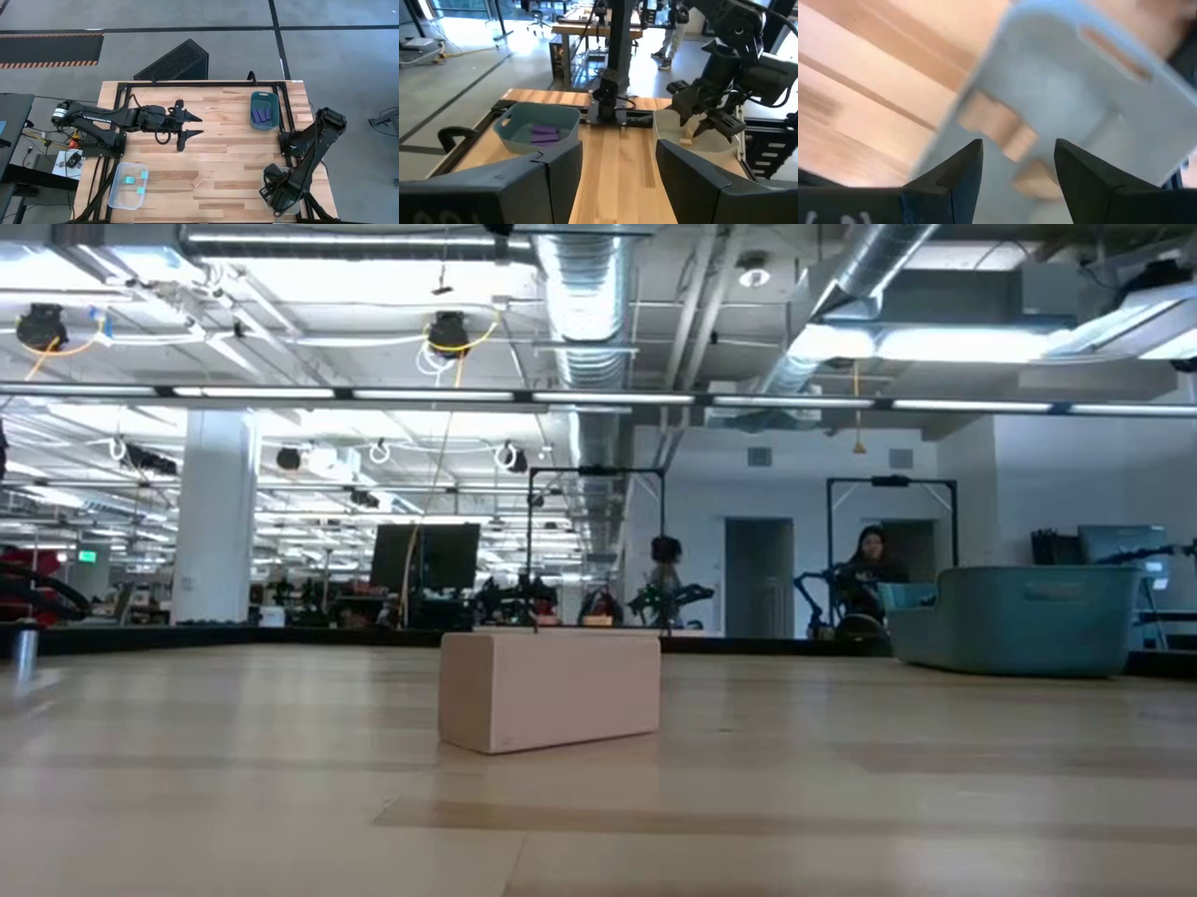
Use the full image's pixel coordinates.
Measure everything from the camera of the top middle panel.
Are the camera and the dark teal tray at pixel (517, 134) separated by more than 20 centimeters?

yes

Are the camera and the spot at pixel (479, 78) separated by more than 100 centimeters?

yes

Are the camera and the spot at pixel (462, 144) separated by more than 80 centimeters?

no

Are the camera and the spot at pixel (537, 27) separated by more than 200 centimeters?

yes

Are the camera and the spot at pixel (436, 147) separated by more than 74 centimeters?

yes

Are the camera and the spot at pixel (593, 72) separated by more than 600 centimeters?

no

